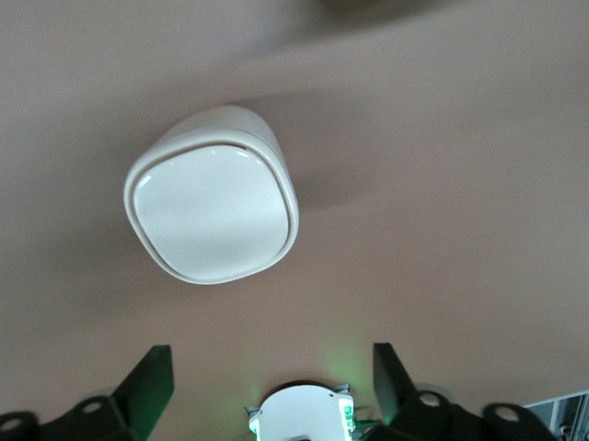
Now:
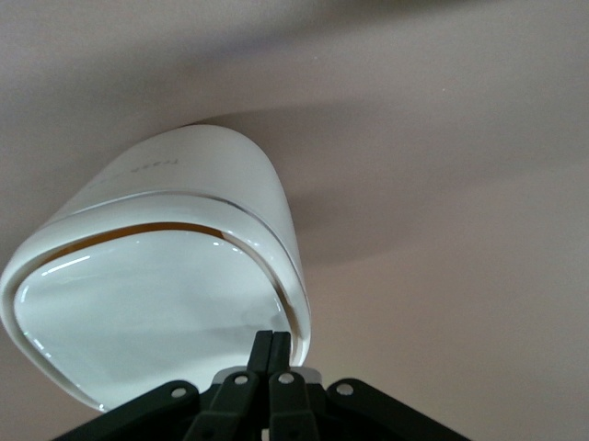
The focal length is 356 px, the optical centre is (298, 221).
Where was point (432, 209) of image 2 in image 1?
[386, 164]
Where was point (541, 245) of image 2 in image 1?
[471, 191]
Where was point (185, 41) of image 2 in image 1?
[215, 52]
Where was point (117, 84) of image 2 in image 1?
[171, 81]
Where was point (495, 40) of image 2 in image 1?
[415, 45]
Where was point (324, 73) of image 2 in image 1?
[305, 70]
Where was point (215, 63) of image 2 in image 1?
[234, 66]
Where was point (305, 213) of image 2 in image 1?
[296, 169]
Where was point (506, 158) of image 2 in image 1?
[435, 125]
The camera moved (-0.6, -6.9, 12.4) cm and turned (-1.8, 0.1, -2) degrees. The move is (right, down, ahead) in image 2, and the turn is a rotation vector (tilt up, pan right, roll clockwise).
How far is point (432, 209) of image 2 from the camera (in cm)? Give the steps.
Match in image 1: (386, 164)
Lens distortion: small
Without the rotation = (386, 164) rotated by (1.8, -0.1, 2) degrees = (388, 156)
Shift in y = 156 - 209 = -53 px
Pixels from centre = 156 - 221 = -65 px
Depth = (focal length * move down - pixels from centre * move ahead) / shift = (356 * (-6.9) - (-65) * 12.4) / (-53) = (-2456.4 - (-806)) / (-53) = -1650.4 / (-53) = 31.1 cm
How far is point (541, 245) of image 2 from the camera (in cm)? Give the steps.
Match in image 1: (471, 191)
Lens distortion: small
Without the rotation = (471, 191) rotated by (1.8, -0.1, 2) degrees = (472, 186)
Shift in x = 472 - 541 = -69 px
Pixels from centre = 472 - 298 = 174 px
Depth = (focal length * move right - pixels from centre * move ahead) / shift = (356 * (-0.6) - 174 * 12.4) / (-69) = (-213.6 - 2157.6) / (-69) = -2371.2 / (-69) = 34.4 cm
